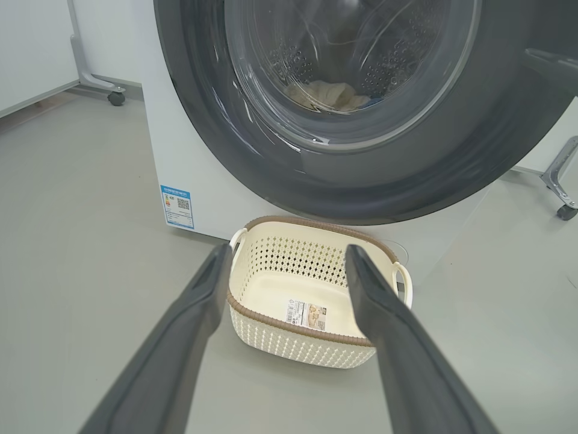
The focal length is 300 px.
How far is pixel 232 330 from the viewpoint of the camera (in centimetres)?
53.1

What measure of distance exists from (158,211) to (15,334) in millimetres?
365

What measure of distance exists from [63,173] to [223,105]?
67.7 centimetres

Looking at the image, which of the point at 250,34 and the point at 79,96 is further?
the point at 79,96

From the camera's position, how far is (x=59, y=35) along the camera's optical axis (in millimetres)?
1025

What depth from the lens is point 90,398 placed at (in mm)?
425

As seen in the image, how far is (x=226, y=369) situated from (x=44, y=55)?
1.231m

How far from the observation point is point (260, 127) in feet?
1.477

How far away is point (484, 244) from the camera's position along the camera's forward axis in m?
0.821

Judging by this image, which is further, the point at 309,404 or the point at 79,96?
the point at 79,96

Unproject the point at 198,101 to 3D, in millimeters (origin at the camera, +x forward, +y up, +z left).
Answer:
(422, 168, 131)

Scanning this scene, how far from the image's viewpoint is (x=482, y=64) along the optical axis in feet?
1.069

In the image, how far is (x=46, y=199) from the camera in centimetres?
73.5

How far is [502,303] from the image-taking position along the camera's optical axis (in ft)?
2.189

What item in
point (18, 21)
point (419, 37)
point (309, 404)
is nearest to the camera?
point (419, 37)

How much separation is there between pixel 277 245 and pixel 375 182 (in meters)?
0.246

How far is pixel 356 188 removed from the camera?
1.472 feet

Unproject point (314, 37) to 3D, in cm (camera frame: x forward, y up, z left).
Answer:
(42.0, 26.2, -3.8)

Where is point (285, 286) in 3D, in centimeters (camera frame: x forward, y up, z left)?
(61.5, -14.5, 0.8)

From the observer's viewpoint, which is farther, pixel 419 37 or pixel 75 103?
pixel 75 103

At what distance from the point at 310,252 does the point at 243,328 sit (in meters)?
0.218

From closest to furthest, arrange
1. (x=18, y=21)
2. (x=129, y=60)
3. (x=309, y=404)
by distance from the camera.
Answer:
(x=309, y=404) → (x=18, y=21) → (x=129, y=60)

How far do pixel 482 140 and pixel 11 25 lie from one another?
130.7cm
